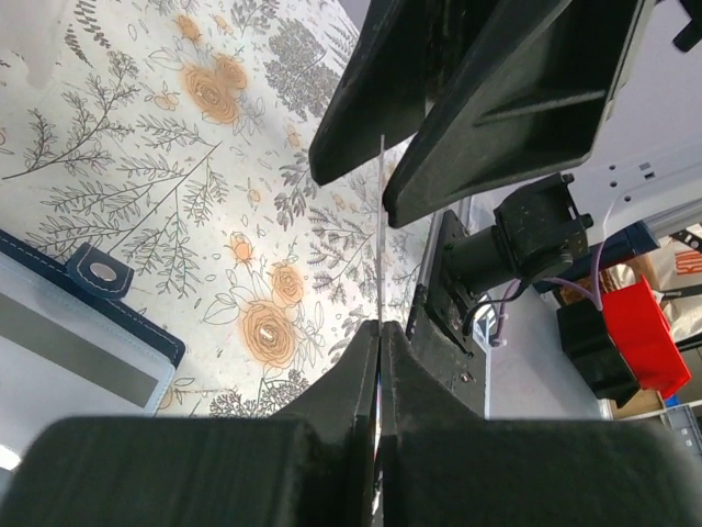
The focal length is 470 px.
the card holder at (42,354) left-right relation to gripper = Left
